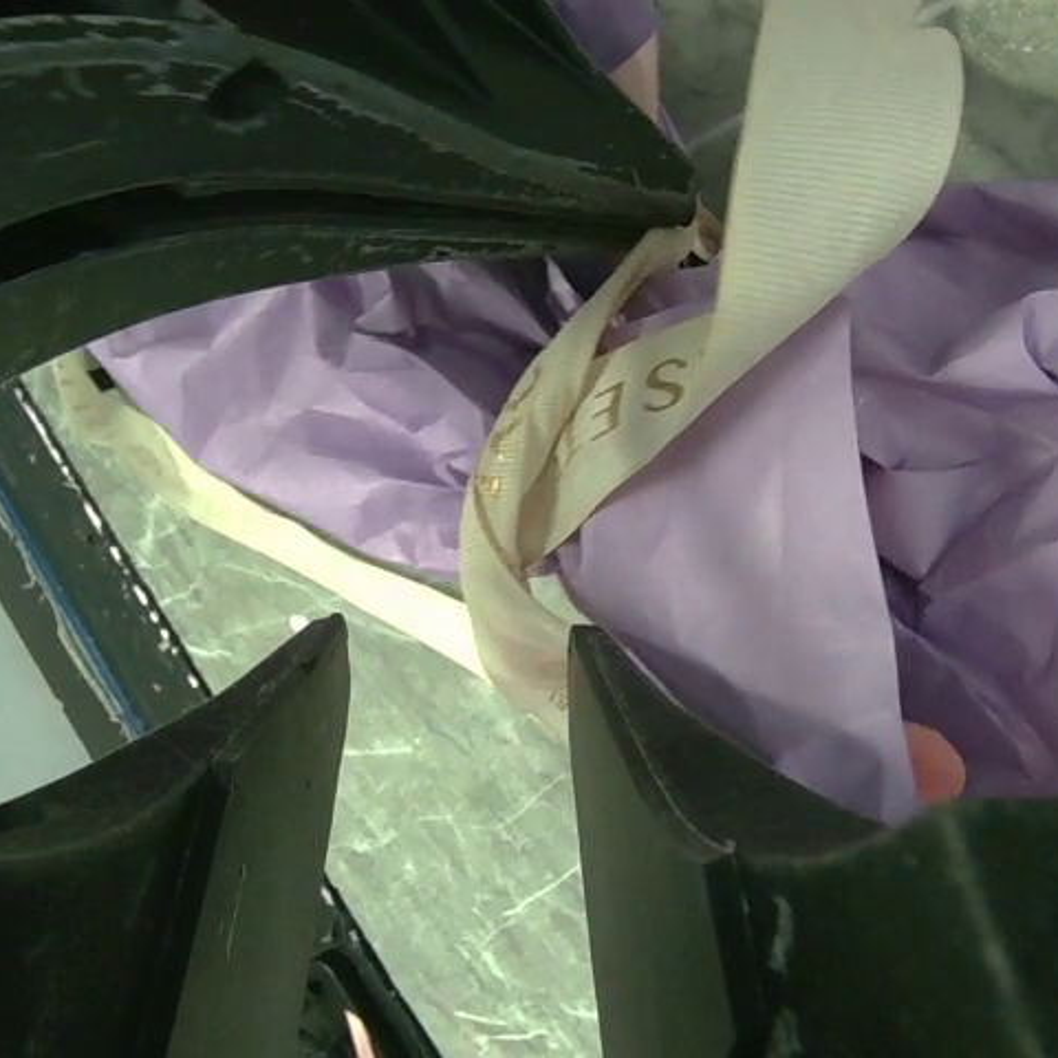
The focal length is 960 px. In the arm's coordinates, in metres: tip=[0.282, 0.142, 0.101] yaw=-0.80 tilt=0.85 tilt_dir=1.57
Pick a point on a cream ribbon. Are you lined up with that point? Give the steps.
Cream ribbon: at (858, 76)
Spot straight below the gripper: (504, 618)
Offset right in the picture ≈ 0.047 m
Offset up in the picture ≈ 0.080 m
Picture right, in the arm's axes = (cos(yaw), sin(yaw)) = (cos(-0.80), sin(-0.80)) = (0.697, -0.717)
Picture up, in the arm's axes = (-sin(yaw), cos(yaw)) = (0.717, 0.697)
Move = offset right · picture right + offset up · picture up = 0.047 · (0.697, -0.717) + 0.080 · (0.717, 0.697) = (0.090, 0.022) m
New position = tip + move = (0.282, 0.142) + (0.090, 0.022) = (0.372, 0.164) m
Length of the move = √(0.090² + 0.022²) = 0.093 m
Lined up (within 0.02 m)? 0.093 ≥ 0.02, so no
